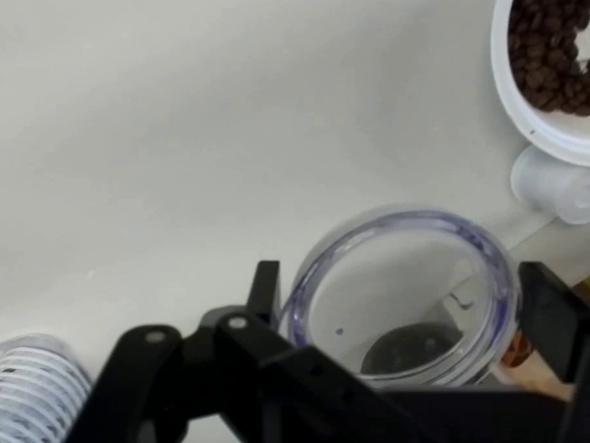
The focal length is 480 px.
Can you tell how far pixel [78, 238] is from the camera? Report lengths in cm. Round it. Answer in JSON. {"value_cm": 33}
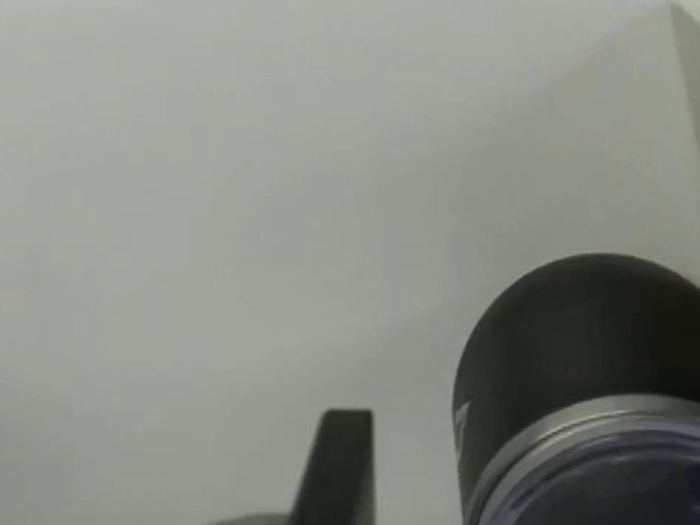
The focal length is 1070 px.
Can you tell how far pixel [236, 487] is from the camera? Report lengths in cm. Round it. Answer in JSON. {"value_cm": 38}
